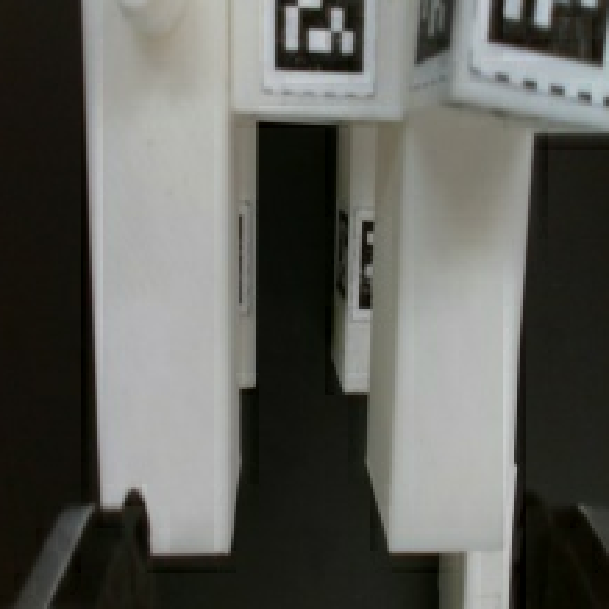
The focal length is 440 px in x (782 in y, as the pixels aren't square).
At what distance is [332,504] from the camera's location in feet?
0.722

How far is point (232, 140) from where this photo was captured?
10.3 cm

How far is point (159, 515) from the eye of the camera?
0.355 ft

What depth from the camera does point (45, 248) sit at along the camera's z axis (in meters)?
0.197

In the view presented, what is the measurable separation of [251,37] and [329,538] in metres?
0.160

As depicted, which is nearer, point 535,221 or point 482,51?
point 482,51

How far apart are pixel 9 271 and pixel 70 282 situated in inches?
1.04

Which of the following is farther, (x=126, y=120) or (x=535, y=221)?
(x=535, y=221)

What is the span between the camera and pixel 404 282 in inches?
4.32

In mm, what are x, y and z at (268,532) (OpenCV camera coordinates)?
(-18, 64, 220)

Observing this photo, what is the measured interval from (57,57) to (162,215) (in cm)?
12.1

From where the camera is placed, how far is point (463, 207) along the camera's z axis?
0.353ft

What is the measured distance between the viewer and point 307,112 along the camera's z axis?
101 mm

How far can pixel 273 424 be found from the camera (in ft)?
0.698

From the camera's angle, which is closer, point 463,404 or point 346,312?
point 463,404

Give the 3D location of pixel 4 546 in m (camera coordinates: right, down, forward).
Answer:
(-0.145, 0.066, 0.212)

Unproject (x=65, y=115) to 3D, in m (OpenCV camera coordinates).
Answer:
(-0.103, -0.046, 0.190)

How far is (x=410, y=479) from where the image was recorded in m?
0.114

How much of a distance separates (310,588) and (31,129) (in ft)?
0.577

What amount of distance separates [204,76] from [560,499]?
8.55 inches

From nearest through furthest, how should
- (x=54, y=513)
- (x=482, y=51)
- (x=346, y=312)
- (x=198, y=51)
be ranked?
(x=482, y=51), (x=198, y=51), (x=346, y=312), (x=54, y=513)

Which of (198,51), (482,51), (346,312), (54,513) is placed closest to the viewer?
(482,51)
